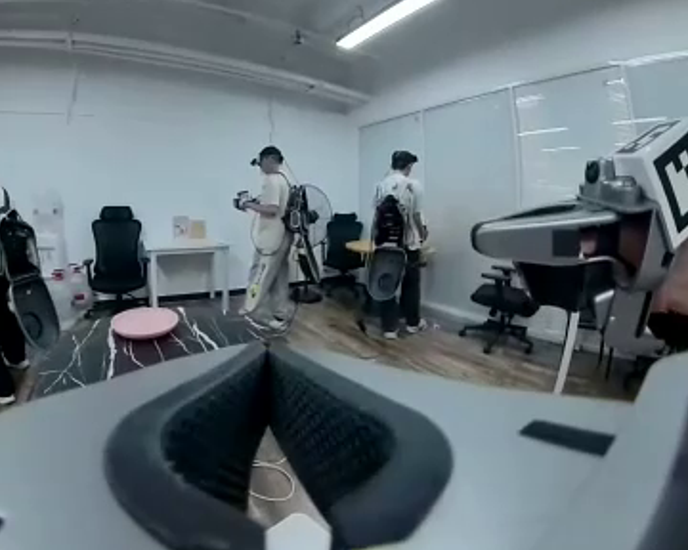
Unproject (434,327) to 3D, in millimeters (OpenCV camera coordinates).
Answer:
(917, 539, 3052)

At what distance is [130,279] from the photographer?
89.29 inches

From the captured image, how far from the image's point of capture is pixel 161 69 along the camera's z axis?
2.23 m

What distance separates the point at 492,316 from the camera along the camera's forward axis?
2820mm

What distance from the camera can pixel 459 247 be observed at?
3.26 metres

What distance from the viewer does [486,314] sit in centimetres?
314.3

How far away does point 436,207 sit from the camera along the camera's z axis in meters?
3.37

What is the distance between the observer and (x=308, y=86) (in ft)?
10.02

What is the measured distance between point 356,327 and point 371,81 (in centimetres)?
330.3

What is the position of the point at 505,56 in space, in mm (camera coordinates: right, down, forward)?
(1801, -2061, 2369)

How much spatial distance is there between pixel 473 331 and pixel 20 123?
5.02m

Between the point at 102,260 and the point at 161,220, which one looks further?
the point at 161,220

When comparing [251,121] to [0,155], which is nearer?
[0,155]

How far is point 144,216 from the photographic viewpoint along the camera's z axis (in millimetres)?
2525

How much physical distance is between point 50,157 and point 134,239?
1.26 m

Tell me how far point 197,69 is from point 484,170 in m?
3.24

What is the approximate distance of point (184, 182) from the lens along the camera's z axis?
8.976 ft

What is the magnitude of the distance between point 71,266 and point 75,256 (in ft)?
0.50

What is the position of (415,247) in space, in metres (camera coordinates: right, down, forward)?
(0.659, -0.241, 2.719)

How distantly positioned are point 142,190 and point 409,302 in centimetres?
296.2
